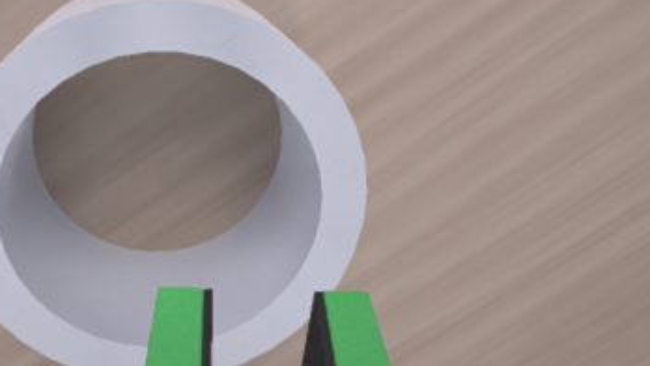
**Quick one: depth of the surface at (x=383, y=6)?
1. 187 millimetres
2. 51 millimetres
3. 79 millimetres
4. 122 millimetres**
1. 187 millimetres

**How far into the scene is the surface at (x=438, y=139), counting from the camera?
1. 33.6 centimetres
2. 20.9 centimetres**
2. 20.9 centimetres

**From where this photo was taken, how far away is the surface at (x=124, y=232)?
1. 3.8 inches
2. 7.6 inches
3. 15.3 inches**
2. 7.6 inches

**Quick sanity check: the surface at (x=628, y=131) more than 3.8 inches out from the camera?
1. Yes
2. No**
1. Yes

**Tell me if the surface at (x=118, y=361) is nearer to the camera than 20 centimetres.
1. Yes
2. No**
1. Yes

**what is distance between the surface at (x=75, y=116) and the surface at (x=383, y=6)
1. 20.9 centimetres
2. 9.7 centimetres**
2. 9.7 centimetres

